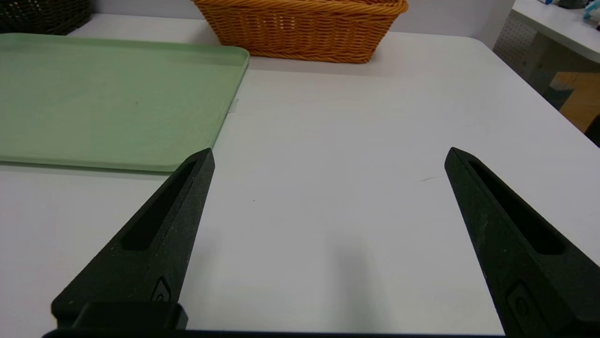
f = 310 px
(1) Farther one, the surface at (528, 309) or the surface at (239, 284)?
Solution: surface at (239, 284)
(2) How far into the scene is the surface at (282, 289), counting from the camera? (in centimetres)
Solution: 19.2
(3) between the surface at (476, 57) and the surface at (57, 150) which is further from camera
Solution: surface at (476, 57)
